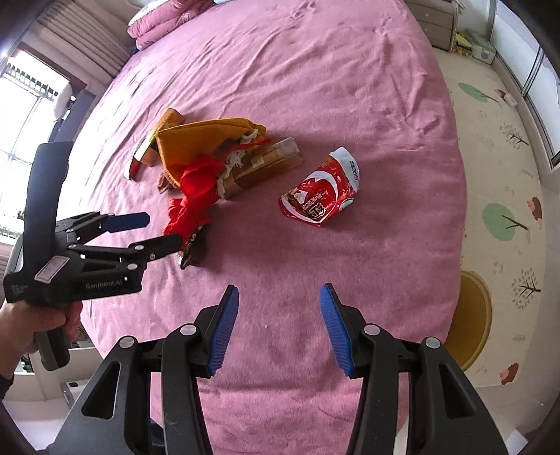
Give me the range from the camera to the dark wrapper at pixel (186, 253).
10.0 in.
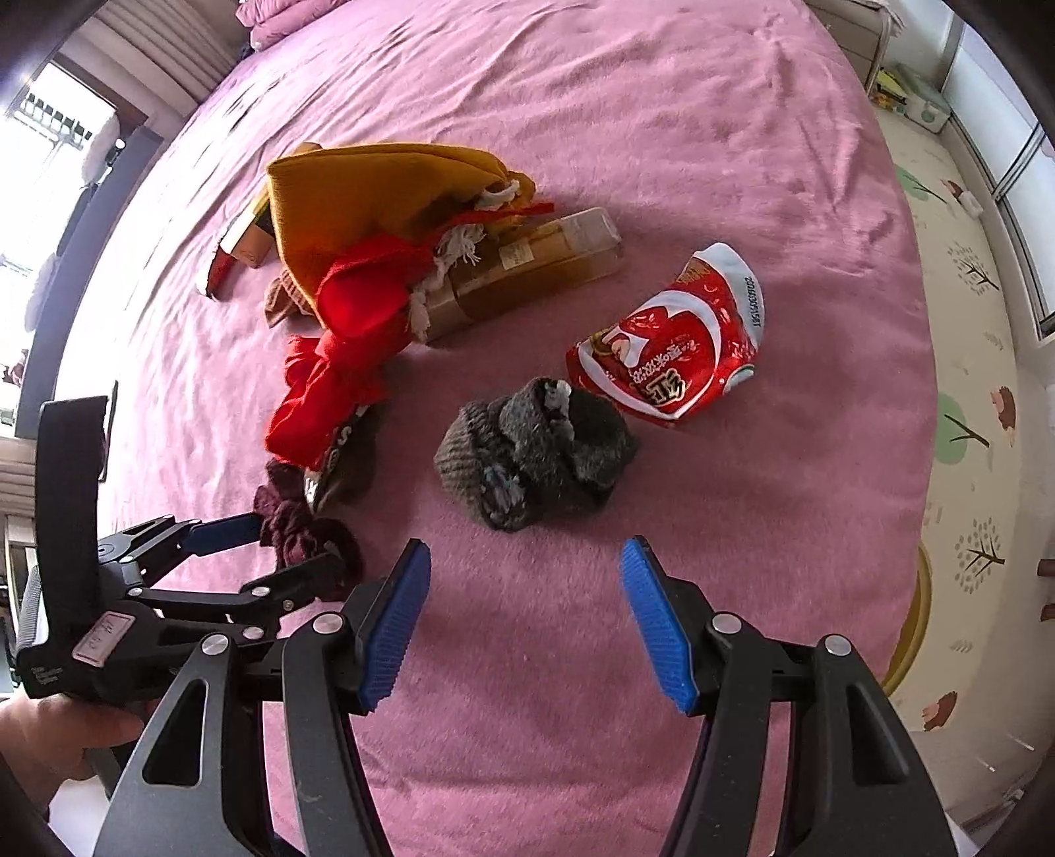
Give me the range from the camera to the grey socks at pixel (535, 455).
5.6 in.
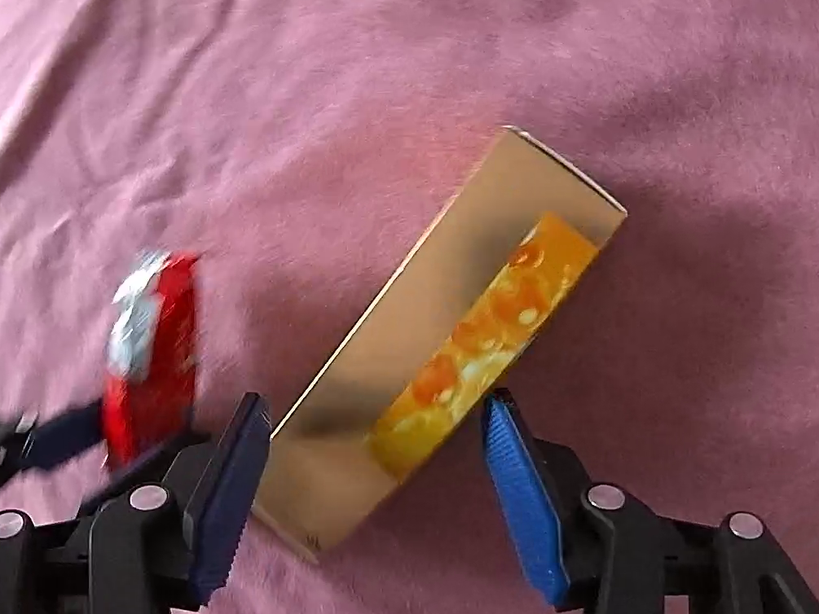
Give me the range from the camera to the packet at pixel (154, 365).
5.8 in.
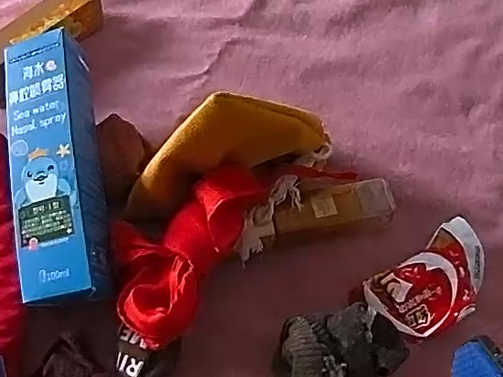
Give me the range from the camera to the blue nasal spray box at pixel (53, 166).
12.5 in.
